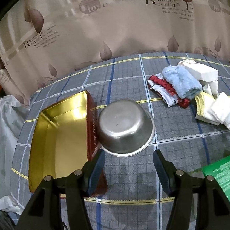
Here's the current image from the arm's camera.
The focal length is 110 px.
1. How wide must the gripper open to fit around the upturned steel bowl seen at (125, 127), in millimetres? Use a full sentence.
The real width of the upturned steel bowl seen at (125, 127) is roughly 113 mm.
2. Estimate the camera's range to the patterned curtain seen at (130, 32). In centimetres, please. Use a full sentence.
The patterned curtain seen at (130, 32) appears at a camera distance of 30.1 cm.
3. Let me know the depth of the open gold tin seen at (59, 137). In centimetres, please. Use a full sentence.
The distance between the lens and the open gold tin seen at (59, 137) is 23.9 cm.
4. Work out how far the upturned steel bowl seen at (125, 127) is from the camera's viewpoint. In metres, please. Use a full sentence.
The upturned steel bowl seen at (125, 127) sits 0.183 m from the camera.
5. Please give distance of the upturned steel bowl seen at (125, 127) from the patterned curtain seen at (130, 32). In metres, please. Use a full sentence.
Measured point to point, the upturned steel bowl seen at (125, 127) and the patterned curtain seen at (130, 32) are 0.364 m apart.
